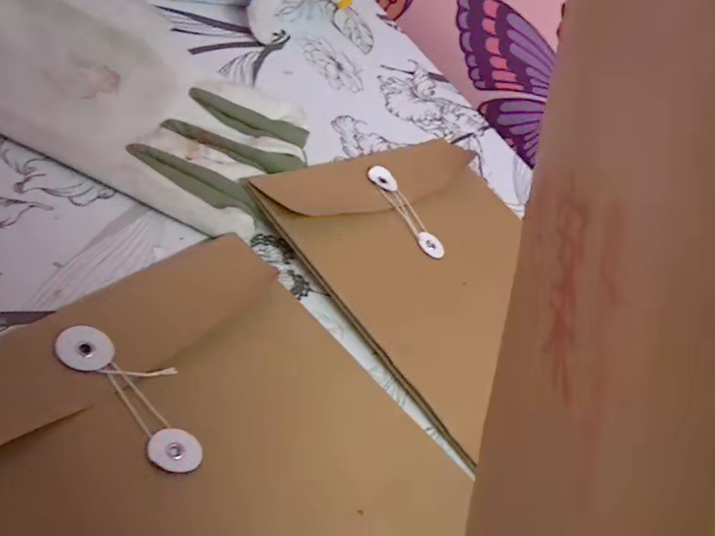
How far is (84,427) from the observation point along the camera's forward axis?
38.2 centimetres

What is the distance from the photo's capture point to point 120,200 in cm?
48.8

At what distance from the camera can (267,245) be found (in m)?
0.517

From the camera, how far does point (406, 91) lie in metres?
0.733

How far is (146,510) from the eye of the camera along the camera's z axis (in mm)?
366

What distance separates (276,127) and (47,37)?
139mm

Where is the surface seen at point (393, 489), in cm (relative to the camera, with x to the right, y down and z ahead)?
(2.2, 12.1, 42.5)

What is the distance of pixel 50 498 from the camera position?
355 millimetres

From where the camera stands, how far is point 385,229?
0.568 m

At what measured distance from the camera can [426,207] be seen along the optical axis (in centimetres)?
61.4

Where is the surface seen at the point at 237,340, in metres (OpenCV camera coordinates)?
(-0.062, 0.041, 0.449)

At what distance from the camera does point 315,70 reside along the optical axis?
0.676 metres

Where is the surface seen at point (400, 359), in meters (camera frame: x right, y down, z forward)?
(0.031, 0.058, 0.490)
